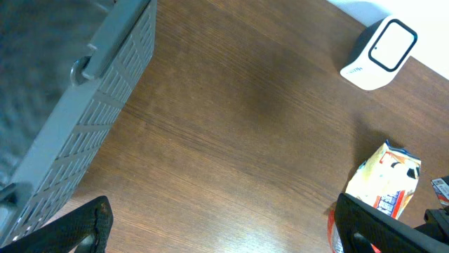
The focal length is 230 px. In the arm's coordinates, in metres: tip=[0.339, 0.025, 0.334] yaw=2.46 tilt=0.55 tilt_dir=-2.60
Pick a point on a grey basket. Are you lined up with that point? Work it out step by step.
Grey basket: at (43, 171)
Spot straight below the gripper: (187, 154)
Error right in the picture ≈ -0.106 m
Error up in the picture ≈ 0.007 m (measured parallel to the ground, though from here the point appears below the landing spot)
Picture right, in the arm's axes = (cos(yaw), sin(yaw)) = (cos(2.46), sin(2.46)) = (-0.777, 0.630)
Picture up, in the arm's axes = (-sin(yaw), cos(yaw)) = (-0.630, -0.777)
Move = error right × picture right + error up × picture up = -0.106 × (-0.777, 0.630) + 0.007 × (-0.630, -0.777) = (0.078, -0.072) m
Goal = tip + move = (0.339, 0.025) + (0.078, -0.072) = (0.417, -0.047) m
Distance to move = √(0.078² + (-0.072)²) = 0.106 m
Lined up (within 0.02 m)? 0.106 ≥ 0.02, so no
